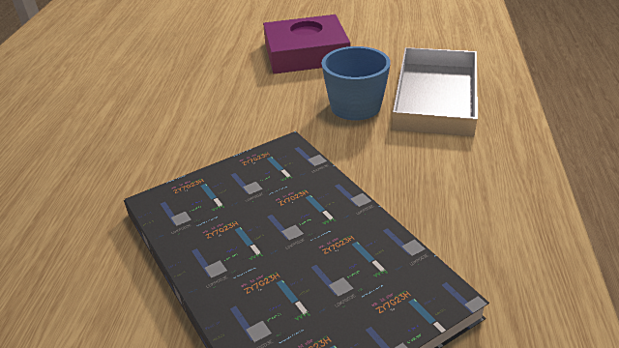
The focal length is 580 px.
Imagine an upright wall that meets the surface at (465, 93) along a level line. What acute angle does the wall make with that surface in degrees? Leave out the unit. 90
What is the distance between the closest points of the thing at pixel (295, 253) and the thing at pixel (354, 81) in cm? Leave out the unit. 5.7
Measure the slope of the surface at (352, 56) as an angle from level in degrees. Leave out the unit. 84
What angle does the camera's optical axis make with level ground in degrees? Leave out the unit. 39
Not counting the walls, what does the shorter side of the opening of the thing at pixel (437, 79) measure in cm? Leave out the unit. 7.2
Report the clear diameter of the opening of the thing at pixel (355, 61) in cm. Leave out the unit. 5.8
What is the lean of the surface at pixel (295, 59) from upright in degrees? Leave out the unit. 0
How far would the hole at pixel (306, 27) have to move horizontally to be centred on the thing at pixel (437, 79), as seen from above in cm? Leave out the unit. 17.5
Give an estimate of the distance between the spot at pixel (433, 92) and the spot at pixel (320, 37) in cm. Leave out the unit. 14.4
